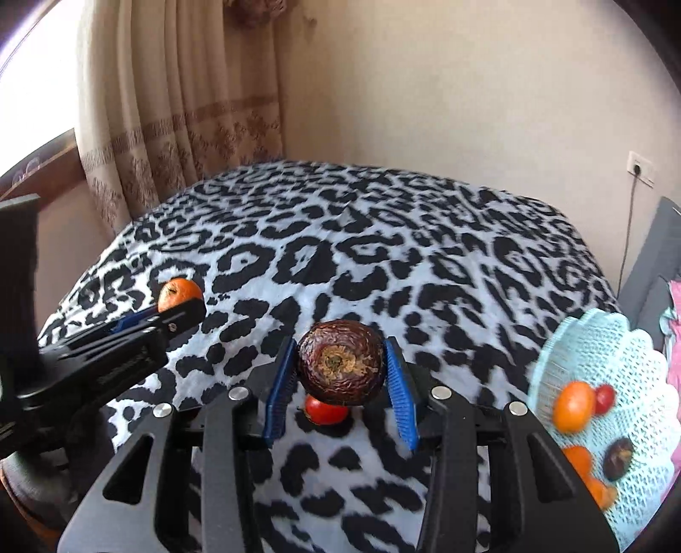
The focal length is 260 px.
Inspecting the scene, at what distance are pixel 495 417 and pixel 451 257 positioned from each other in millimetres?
231

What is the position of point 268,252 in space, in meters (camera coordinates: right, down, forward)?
(-0.077, -0.030, 0.287)

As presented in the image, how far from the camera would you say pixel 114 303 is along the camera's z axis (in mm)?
237

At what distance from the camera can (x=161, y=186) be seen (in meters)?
0.576

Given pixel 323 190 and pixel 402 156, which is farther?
pixel 402 156

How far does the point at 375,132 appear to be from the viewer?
2.886 ft

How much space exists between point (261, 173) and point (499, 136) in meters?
0.785

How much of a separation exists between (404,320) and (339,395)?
131 millimetres

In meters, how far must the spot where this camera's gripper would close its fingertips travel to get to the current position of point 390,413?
0.074

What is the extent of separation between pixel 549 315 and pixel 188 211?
0.515 metres

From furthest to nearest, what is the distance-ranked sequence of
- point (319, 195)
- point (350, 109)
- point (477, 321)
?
point (350, 109) → point (319, 195) → point (477, 321)

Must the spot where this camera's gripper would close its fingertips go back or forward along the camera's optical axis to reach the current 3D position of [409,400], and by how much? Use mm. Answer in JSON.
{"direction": "back", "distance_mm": 57}

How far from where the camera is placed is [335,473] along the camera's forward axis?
0.435ft

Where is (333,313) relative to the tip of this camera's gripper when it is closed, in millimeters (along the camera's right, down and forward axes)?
(-4, -6, 98)

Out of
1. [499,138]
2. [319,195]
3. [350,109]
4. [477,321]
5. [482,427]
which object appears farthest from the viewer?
[350,109]

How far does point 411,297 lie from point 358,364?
0.144 metres

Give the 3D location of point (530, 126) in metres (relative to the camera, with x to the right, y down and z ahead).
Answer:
(0.653, -0.518, 0.589)

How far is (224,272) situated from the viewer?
270 mm

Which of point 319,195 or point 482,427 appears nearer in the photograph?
point 482,427

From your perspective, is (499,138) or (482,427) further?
(499,138)

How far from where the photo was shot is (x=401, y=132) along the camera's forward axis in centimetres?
83.6

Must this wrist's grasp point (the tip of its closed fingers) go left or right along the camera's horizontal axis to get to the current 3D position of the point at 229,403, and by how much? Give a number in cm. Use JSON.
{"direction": "left", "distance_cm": 3.4}

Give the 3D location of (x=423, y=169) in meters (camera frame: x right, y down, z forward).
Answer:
(0.325, -0.411, 0.884)

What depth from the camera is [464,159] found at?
788 millimetres

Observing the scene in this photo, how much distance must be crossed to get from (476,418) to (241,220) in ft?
1.164

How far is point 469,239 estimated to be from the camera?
11.63 inches

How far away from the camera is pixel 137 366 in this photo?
87 millimetres
